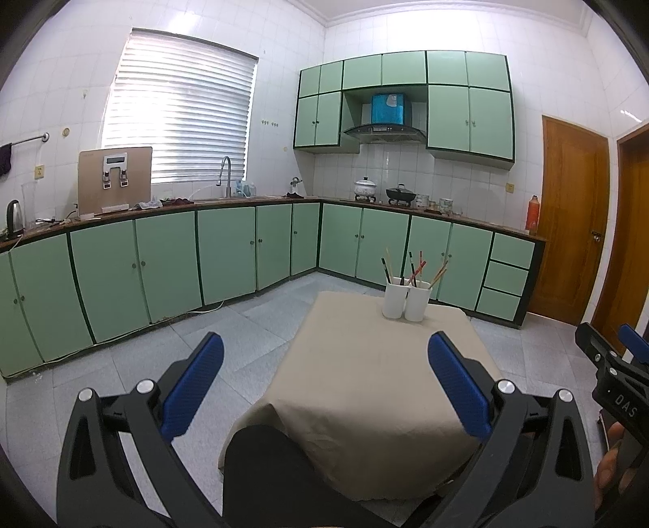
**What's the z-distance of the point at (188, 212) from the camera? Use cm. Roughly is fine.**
140

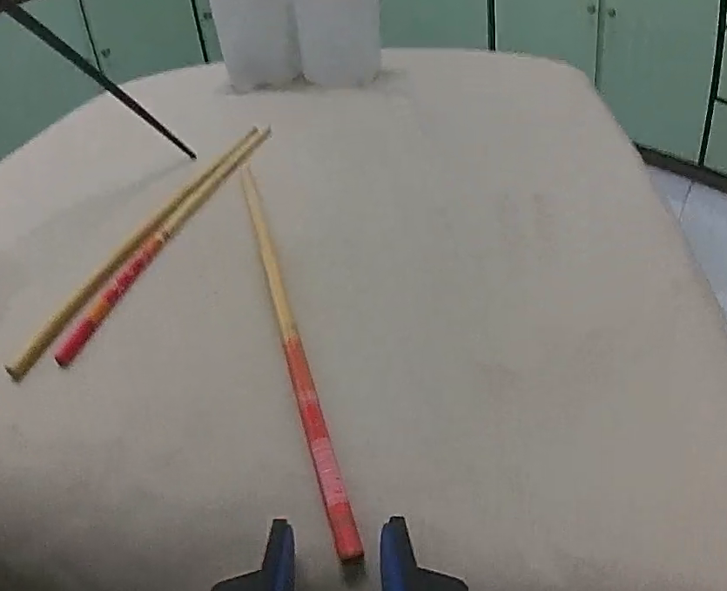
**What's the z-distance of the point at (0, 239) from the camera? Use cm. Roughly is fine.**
29

